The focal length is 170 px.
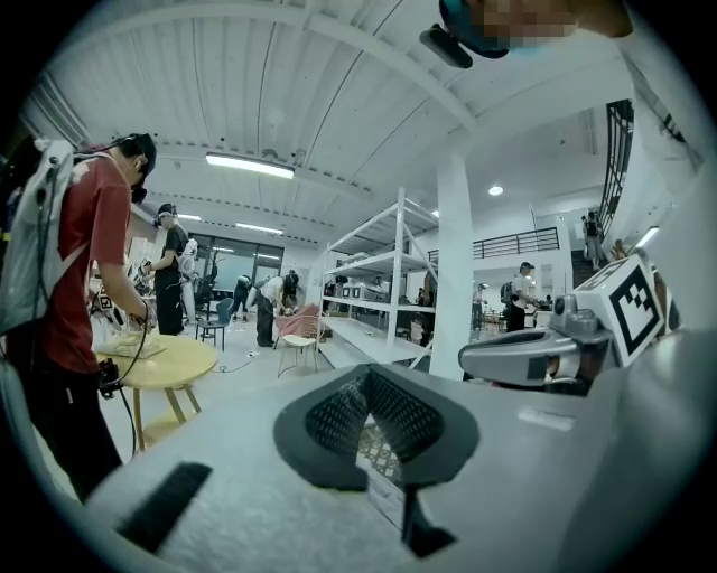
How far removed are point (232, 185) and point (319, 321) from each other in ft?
10.247

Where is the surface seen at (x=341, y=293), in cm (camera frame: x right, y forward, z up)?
(-34.0, 259.8, -17.5)

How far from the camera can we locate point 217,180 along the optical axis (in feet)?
7.528

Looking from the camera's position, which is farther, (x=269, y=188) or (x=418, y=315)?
(x=269, y=188)

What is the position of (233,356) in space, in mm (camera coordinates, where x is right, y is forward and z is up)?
(-1881, 1991, -1079)

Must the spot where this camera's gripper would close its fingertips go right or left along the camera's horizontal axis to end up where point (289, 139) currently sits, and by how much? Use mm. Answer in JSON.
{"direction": "left", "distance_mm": 930}

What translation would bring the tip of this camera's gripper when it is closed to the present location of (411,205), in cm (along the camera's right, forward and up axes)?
(41.2, 125.0, 72.3)

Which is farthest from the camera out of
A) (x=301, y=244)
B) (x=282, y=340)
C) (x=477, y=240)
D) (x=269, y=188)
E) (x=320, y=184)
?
(x=477, y=240)

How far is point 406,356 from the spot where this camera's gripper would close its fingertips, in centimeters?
141.4

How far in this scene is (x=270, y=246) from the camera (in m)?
4.950

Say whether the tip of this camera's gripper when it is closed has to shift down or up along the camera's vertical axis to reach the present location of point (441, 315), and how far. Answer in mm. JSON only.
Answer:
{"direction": "down", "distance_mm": 224}

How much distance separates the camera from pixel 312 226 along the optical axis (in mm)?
4321

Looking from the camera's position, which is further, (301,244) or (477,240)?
(477,240)

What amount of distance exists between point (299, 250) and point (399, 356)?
496.4cm

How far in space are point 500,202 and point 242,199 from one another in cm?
809.7

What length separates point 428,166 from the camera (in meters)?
1.827

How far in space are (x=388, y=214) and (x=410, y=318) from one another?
4.211ft

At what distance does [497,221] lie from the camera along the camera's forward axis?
17.906 feet

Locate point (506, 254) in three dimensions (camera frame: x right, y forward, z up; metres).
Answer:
(5.463, 5.251, 1.062)

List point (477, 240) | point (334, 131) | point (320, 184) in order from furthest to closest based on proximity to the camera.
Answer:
1. point (477, 240)
2. point (320, 184)
3. point (334, 131)

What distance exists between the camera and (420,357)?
1366mm

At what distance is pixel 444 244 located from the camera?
1411mm

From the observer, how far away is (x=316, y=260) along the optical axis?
18.496ft

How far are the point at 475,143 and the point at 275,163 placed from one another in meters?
2.249

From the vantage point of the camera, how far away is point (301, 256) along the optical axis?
5.412m

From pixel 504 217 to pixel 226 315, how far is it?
28.655ft

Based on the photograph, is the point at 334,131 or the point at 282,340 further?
the point at 282,340
